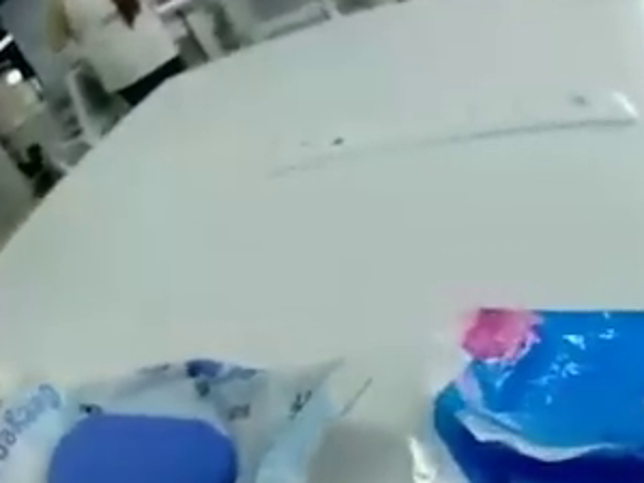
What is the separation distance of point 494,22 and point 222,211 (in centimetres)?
43.2

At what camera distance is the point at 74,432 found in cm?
18.1

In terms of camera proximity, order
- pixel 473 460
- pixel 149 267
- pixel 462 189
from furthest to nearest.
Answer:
pixel 149 267
pixel 462 189
pixel 473 460

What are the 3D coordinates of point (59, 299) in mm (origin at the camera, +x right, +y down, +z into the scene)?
(-219, 44, 334)

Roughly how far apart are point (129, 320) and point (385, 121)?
24.9 cm

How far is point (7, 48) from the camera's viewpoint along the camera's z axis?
3.48 m

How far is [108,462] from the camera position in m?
0.16

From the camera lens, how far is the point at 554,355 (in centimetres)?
14.9

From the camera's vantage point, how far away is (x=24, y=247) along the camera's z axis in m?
0.49

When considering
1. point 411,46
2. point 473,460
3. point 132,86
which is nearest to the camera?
point 473,460

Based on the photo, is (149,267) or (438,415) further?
(149,267)

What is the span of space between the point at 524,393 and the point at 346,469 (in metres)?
0.07

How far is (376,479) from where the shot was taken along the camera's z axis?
14.3cm

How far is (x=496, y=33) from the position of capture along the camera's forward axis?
1.539 ft

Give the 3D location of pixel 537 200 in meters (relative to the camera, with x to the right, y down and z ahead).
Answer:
(0.119, -0.026, 0.229)

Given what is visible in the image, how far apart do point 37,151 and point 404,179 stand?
13.200ft

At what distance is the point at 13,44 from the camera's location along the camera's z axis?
349.1 centimetres

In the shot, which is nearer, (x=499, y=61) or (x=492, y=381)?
(x=492, y=381)

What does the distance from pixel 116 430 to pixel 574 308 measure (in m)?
0.21

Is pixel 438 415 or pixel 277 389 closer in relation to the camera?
pixel 438 415

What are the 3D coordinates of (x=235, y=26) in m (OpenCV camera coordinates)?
(-0.583, -1.682, 3.204)

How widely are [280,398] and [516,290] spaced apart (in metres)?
0.11

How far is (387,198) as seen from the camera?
276mm
